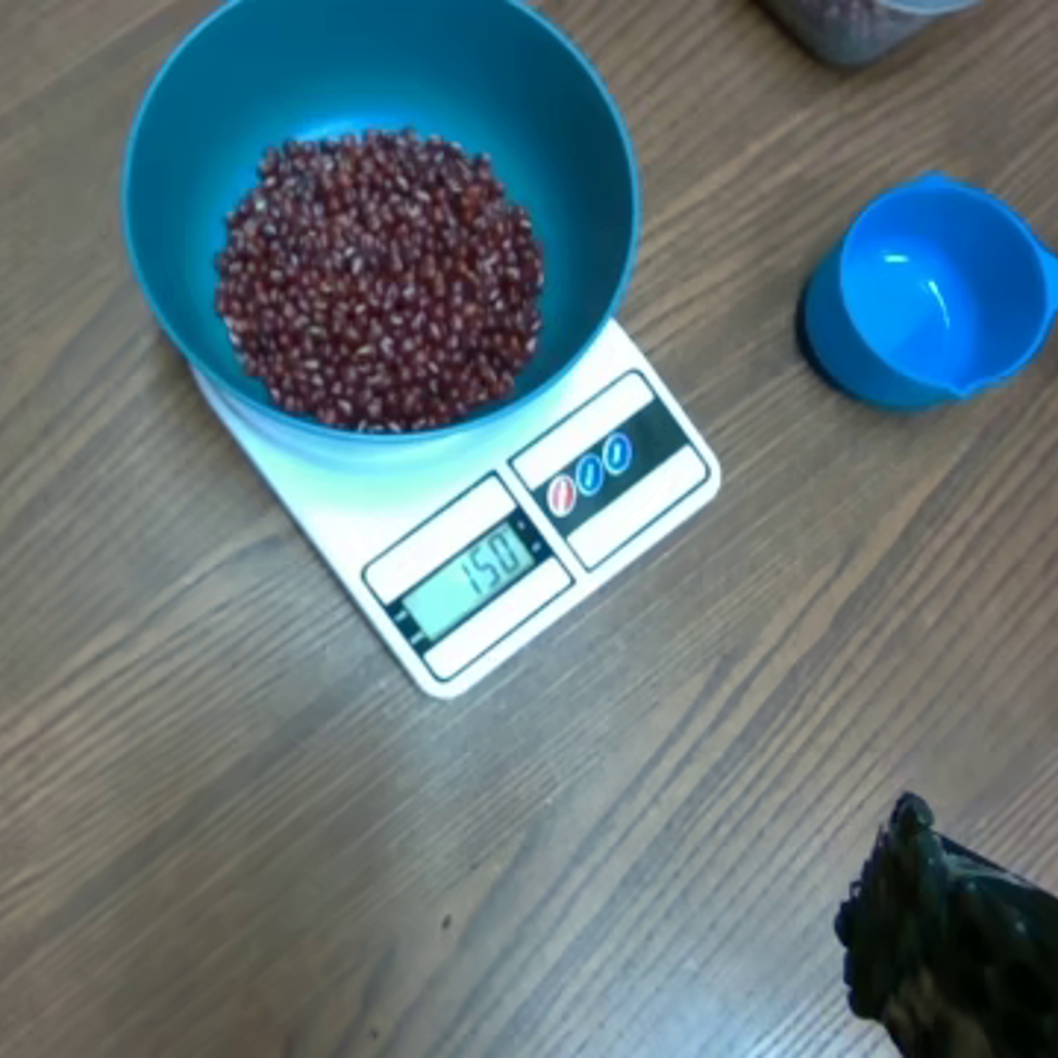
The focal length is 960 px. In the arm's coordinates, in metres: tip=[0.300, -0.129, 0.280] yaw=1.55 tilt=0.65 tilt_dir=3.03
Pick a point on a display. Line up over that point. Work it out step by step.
Display: at (474, 574)
Where the gripper would land: (373, 754)
Offset right in the image ~ 0.039 m
Offset up in the image ~ 0.070 m
Image right, in the arm's axes = (cos(yaw), sin(yaw)) = (cos(1.55), sin(1.55)) = (0.021, 1.000)
Image up, in the arm's axes = (-sin(yaw), cos(yaw)) = (-1.000, 0.021)
Move = offset right * image right + offset up * image up = 0.039 * (0.021, 1.000) + 0.070 * (-1.000, 0.021) = (-0.069, 0.040) m
Target = tip + move = (0.300, -0.129) + (-0.069, 0.040) = (0.231, -0.089) m
Length of the move = sqrt((-0.069)**2 + 0.040**2) = 0.080 m
Already lined up (within 0.02 m)? 0.080 >= 0.02, so no
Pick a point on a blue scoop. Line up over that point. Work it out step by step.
Blue scoop: at (938, 292)
Where the gripper would land: (373, 754)
Offset right in the image ~ 0.244 m
Offset up in the image ~ 0.198 m
Image right, in the arm's axes = (cos(yaw), sin(yaw)) = (cos(1.55), sin(1.55)) = (0.021, 1.000)
Image up, in the arm's axes = (-sin(yaw), cos(yaw)) = (-1.000, 0.021)
Move = offset right * image right + offset up * image up = 0.244 * (0.021, 1.000) + 0.198 * (-1.000, 0.021) = (-0.193, 0.248) m
Target = tip + move = (0.300, -0.129) + (-0.193, 0.248) = (0.107, 0.119) m
Length of the move = sqrt((-0.193)**2 + 0.248**2) = 0.314 m
Already lined up (within 0.02 m)? 0.314 >= 0.02, so no
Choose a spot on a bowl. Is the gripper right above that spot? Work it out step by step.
Bowl: at (462, 72)
Where the gripper would land: (373, 754)
Offset right in the image ~ 0.028 m
Offset up in the image ~ 0.250 m
Image right, in the arm's axes = (cos(yaw), sin(yaw)) = (cos(1.55), sin(1.55)) = (0.021, 1.000)
Image up, in the arm's axes = (-sin(yaw), cos(yaw)) = (-1.000, 0.021)
Move = offset right * image right + offset up * image up = 0.028 * (0.021, 1.000) + 0.250 * (-1.000, 0.021) = (-0.249, 0.033) m
Target = tip + move = (0.300, -0.129) + (-0.249, 0.033) = (0.051, -0.096) m
Length of the move = sqrt((-0.249)**2 + 0.033**2) = 0.251 m
Lined up (within 0.02 m)? 0.251 >= 0.02, so no
